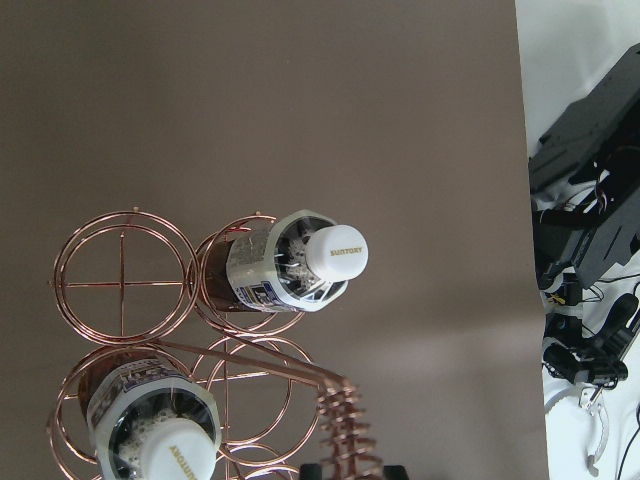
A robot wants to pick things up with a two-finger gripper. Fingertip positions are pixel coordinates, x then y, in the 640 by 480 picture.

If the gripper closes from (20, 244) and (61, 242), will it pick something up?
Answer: No

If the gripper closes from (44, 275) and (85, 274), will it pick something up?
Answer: Yes

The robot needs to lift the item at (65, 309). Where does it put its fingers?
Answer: [[70, 222], [98, 246]]

